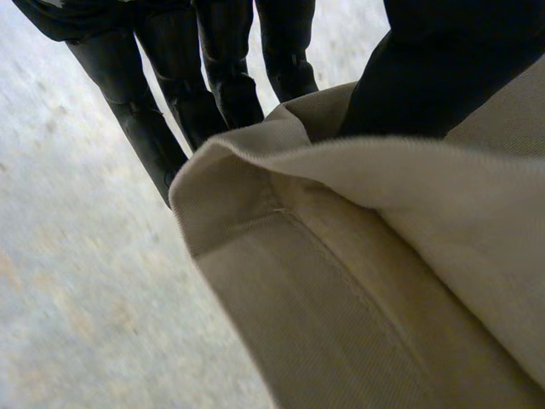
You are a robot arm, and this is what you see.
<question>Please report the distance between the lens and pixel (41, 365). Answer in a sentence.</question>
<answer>The distance between the camera and pixel (41, 365) comes out to 0.507 meters.</answer>
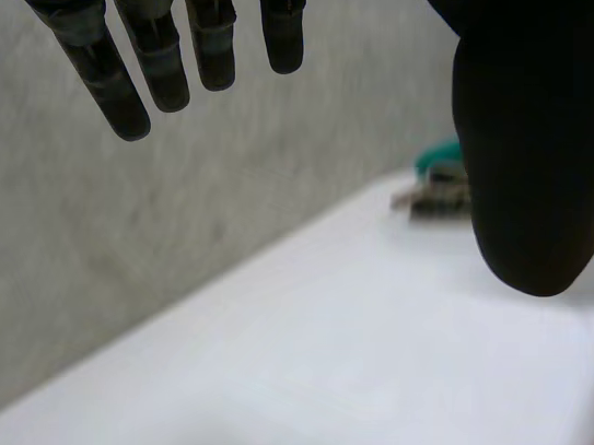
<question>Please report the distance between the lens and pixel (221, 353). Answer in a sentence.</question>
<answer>The distance between the camera and pixel (221, 353) comes out to 0.474 meters.</answer>
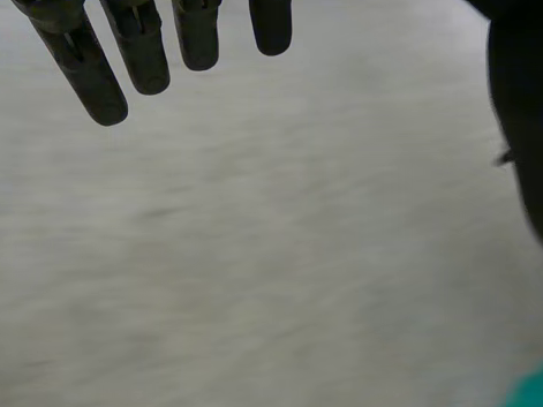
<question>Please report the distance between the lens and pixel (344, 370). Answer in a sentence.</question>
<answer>The distance between the camera and pixel (344, 370) comes out to 0.799 meters.</answer>
